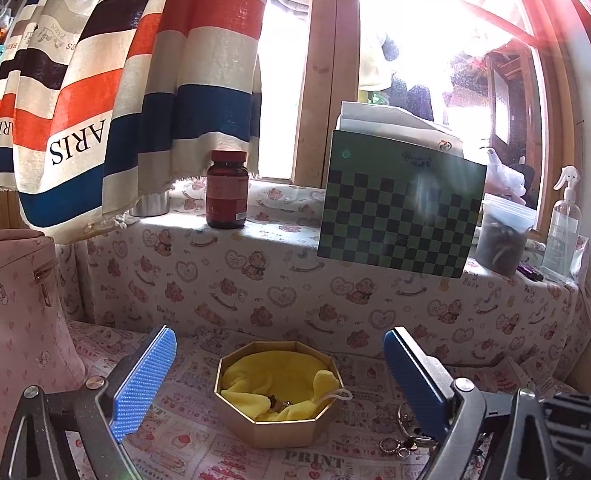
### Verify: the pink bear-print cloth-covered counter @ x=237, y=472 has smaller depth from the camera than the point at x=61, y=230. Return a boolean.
true

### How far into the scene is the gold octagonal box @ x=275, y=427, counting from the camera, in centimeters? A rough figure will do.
17 centimeters

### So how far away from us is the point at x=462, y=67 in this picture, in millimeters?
996 millimeters

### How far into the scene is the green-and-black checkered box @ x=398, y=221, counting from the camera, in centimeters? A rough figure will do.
25 centimeters

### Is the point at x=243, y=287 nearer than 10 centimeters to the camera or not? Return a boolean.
false

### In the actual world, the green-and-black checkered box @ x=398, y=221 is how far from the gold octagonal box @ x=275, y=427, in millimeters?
222 millimeters

